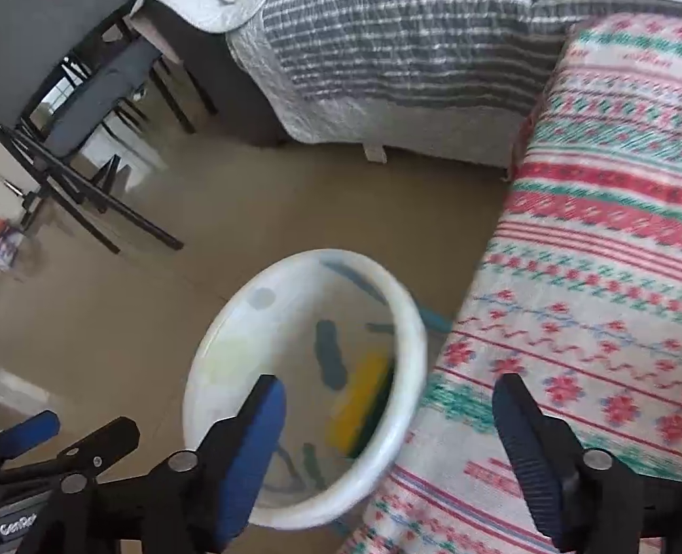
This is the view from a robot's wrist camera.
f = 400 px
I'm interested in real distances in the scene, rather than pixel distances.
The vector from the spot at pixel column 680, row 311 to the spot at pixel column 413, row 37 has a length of 43.3 centimetres.
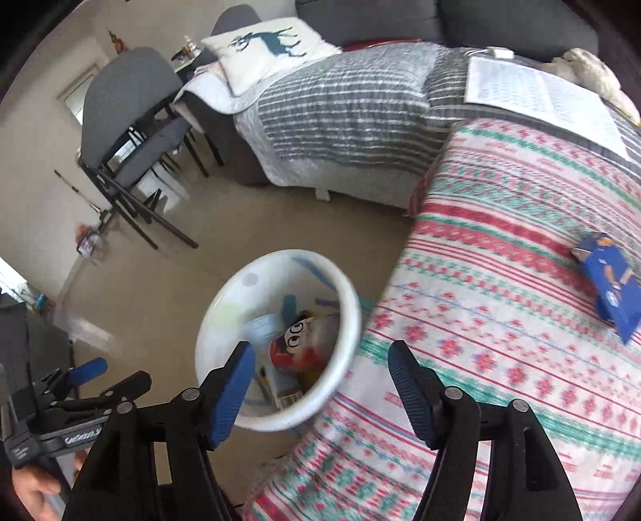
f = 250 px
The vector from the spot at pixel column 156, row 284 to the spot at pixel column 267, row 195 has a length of 60.0 centimetres.
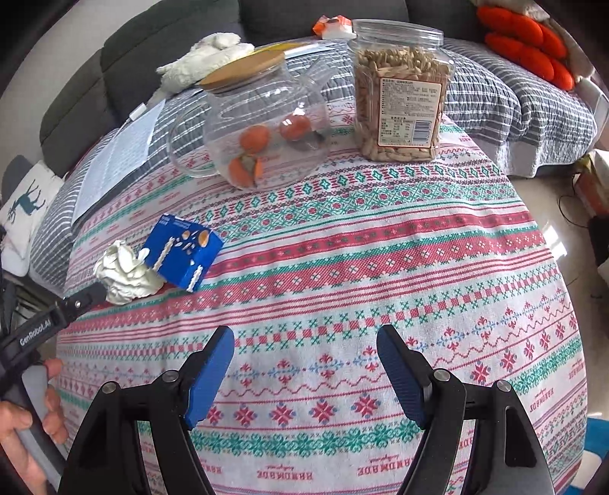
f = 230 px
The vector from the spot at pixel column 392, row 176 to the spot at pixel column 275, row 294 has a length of 15.7 centimetres.
